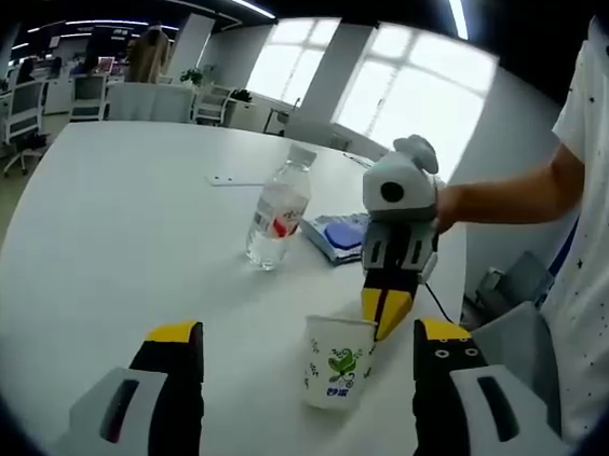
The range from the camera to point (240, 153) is 28.9 inches.
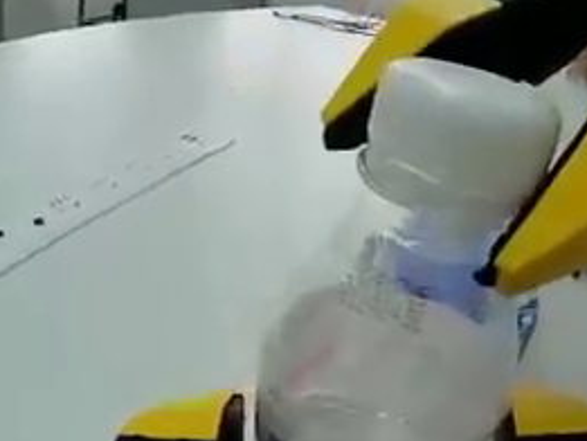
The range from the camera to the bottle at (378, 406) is 3.2 inches.
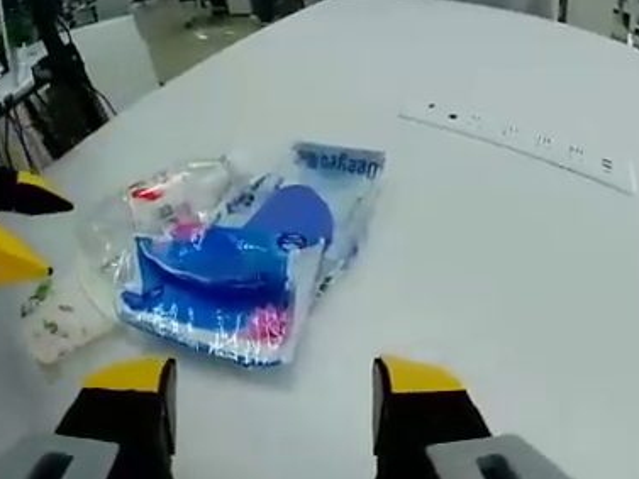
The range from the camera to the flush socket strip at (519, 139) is 13.6 inches.
